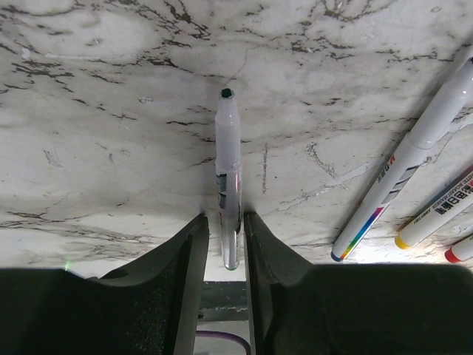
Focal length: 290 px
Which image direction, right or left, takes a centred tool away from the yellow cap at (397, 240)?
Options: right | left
left

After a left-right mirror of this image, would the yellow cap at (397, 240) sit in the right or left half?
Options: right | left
left

